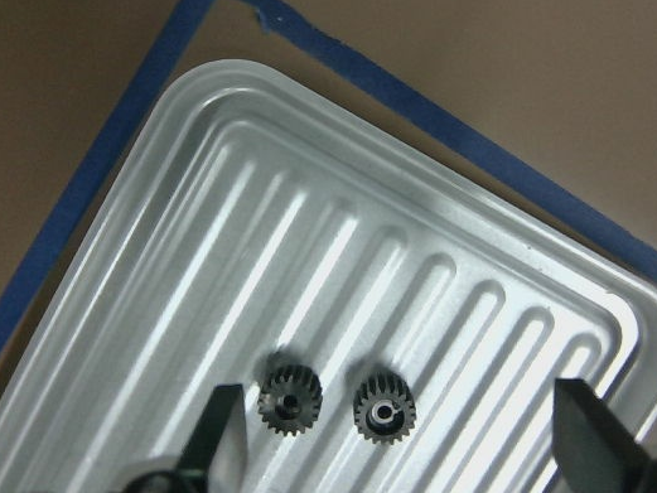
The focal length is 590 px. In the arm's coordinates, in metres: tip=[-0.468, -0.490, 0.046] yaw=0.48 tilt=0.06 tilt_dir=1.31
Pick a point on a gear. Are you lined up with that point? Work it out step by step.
Gear: at (290, 399)
Where the gripper would land: (382, 346)
Offset right in the image ≈ -0.033 m
Offset up in the image ≈ -0.016 m
Image right, in the arm's axes = (cos(yaw), sin(yaw)) = (cos(0.48), sin(0.48)) = (0.887, 0.462)
Image up, in the arm's axes = (-sin(yaw), cos(yaw)) = (-0.462, 0.887)
Move = offset right · image right + offset up · image up = -0.033 · (0.887, 0.462) + (-0.016) · (-0.462, 0.887) = (-0.022, -0.029) m
New position = tip + move = (-0.468, -0.490) + (-0.022, -0.029) = (-0.490, -0.519) m
Distance to move = √((-0.022)² + (-0.029)²) = 0.036 m
Lined up (within 0.02 m)? 0.036 ≥ 0.02, so no
